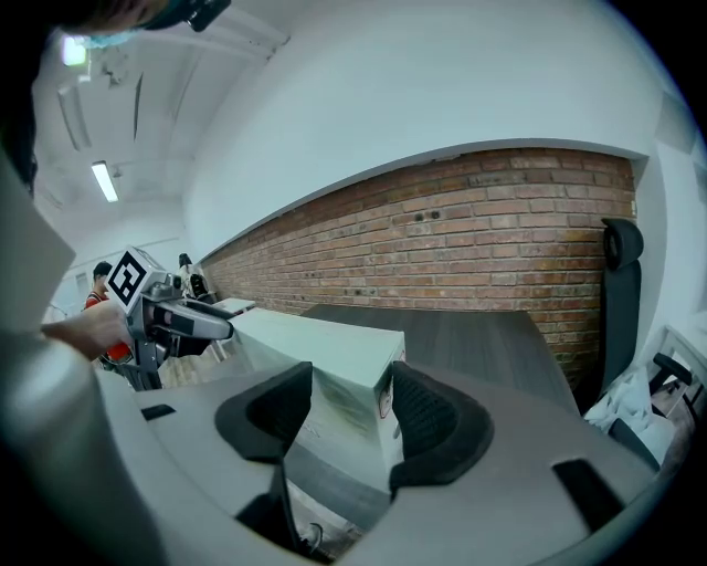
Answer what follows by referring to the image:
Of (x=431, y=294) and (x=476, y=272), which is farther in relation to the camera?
(x=431, y=294)

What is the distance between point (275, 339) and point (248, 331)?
0.042 metres

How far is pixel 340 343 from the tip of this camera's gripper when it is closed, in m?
0.010

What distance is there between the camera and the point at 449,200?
60.8 cm

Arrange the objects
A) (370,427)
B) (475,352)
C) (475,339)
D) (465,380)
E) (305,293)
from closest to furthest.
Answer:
(370,427)
(465,380)
(475,352)
(475,339)
(305,293)

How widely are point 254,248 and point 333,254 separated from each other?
955mm

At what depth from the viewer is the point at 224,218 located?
1410 mm

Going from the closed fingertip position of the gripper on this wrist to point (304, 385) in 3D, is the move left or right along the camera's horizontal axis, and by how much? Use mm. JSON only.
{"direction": "left", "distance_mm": 19}

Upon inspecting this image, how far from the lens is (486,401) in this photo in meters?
0.275

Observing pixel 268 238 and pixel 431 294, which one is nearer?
pixel 431 294

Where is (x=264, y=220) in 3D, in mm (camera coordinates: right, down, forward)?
(-648, -435, 1116)

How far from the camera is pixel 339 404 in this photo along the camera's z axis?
10.0 cm

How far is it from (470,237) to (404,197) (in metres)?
0.335

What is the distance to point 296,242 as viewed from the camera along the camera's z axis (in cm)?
113.7

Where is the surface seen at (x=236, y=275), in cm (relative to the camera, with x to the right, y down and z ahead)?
(-147.0, -4.4, 188.6)

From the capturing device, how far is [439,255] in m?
0.696

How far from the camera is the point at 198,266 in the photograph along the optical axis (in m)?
3.208

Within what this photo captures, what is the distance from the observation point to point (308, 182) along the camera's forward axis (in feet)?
2.550

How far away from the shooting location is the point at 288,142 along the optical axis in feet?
2.499

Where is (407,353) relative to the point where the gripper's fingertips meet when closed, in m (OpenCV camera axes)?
(0.197, 0.203, 0.428)

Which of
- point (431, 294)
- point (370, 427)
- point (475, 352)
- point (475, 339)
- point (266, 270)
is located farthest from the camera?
point (266, 270)

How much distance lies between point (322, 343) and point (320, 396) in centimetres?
4.0

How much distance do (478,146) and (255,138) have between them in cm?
135.4

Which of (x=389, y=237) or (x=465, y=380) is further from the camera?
(x=389, y=237)

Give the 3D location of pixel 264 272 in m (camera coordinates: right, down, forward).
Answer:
(-0.832, -0.065, 1.478)

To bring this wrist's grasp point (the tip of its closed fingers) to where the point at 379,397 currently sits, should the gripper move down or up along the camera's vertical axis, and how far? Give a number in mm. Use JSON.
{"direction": "down", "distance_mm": 18}

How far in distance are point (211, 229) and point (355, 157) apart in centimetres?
211.5
